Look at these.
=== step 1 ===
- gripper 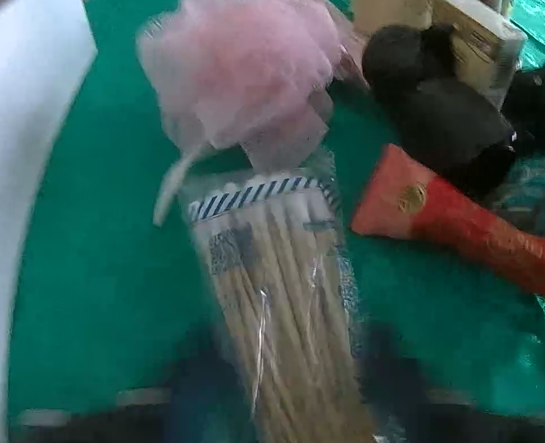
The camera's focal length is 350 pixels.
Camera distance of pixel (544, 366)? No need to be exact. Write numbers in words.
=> ten centimetres
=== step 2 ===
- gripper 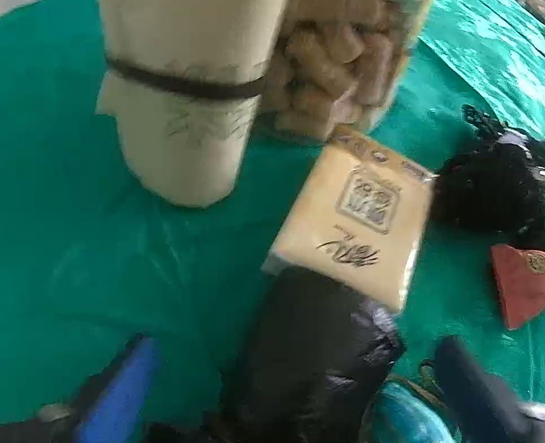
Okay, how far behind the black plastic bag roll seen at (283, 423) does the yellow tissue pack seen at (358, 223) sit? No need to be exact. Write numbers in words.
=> four centimetres
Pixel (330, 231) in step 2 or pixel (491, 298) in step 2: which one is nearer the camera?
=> pixel (330, 231) in step 2
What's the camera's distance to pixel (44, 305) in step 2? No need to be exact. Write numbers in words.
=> twelve centimetres
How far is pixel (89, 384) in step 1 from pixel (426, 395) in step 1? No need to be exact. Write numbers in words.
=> twelve centimetres
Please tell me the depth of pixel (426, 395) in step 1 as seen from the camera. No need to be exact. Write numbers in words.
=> seven centimetres
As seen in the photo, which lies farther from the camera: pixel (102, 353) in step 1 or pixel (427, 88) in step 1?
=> pixel (427, 88) in step 1
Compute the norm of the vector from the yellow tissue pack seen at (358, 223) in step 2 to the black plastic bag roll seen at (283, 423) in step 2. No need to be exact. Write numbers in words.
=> seven centimetres
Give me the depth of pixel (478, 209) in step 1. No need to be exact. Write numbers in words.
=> twelve centimetres
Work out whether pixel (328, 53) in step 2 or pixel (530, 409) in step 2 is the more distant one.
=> pixel (328, 53) in step 2
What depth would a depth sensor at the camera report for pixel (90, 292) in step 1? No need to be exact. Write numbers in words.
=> thirteen centimetres
